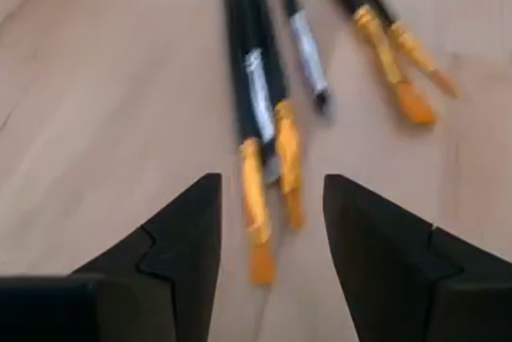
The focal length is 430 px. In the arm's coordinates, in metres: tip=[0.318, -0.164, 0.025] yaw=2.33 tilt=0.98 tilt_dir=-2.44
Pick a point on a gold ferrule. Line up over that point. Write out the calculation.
Gold ferrule: pixel (257, 222)
Where the gripper would land: (260, 241)
Error right in the picture ~ -0.001 m
Error up in the picture ~ 0.006 m
Picture right, in the arm's axes = (cos(yaw), sin(yaw)) = (cos(2.33), sin(2.33)) = (-0.688, 0.725)
Picture up, in the arm's axes = (-sin(yaw), cos(yaw)) = (-0.725, -0.688)
Move = error right * picture right + error up * picture up = -0.001 * (-0.688, 0.725) + 0.006 * (-0.725, -0.688) = (-0.004, -0.005) m
New position = tip + move = (0.318, -0.164) + (-0.004, -0.005) = (0.314, -0.169) m
Distance to move = sqrt((-0.004)**2 + (-0.005)**2) = 0.006 m
Lined up before the move (within 0.02 m)? 0.006 < 0.02, so yes
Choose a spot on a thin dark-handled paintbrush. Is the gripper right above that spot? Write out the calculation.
Thin dark-handled paintbrush: pixel (413, 105)
Where the gripper would land: (260, 241)
Error right in the picture ~ 0.058 m
Error up in the picture ~ 0.051 m
Picture right, in the arm's axes = (cos(yaw), sin(yaw)) = (cos(2.33), sin(2.33)) = (-0.688, 0.725)
Picture up, in the arm's axes = (-sin(yaw), cos(yaw)) = (-0.725, -0.688)
Move = error right * picture right + error up * picture up = 0.058 * (-0.688, 0.725) + 0.051 * (-0.725, -0.688) = (-0.077, 0.007) m
New position = tip + move = (0.318, -0.164) + (-0.077, 0.007) = (0.241, -0.157) m
Distance to move = sqrt((-0.077)**2 + 0.007**2) = 0.077 m
Lined up (within 0.02 m)? 0.077 >= 0.02, so no
